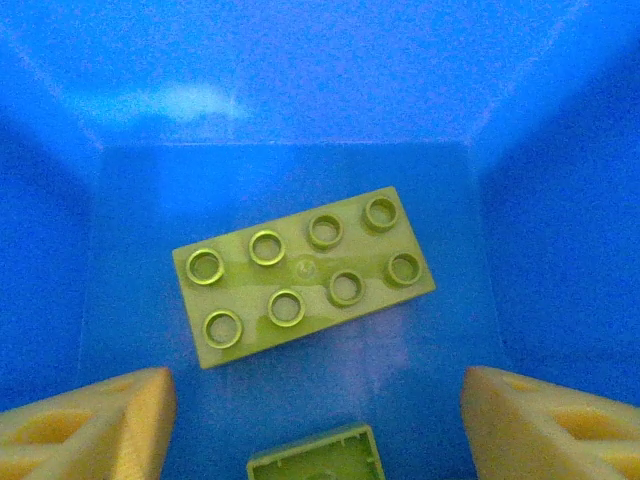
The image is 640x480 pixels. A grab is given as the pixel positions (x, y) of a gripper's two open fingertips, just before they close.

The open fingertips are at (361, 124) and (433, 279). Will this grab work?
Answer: No

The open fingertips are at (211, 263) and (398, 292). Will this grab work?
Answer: No

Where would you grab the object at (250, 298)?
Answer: [[276, 195], [333, 370]]

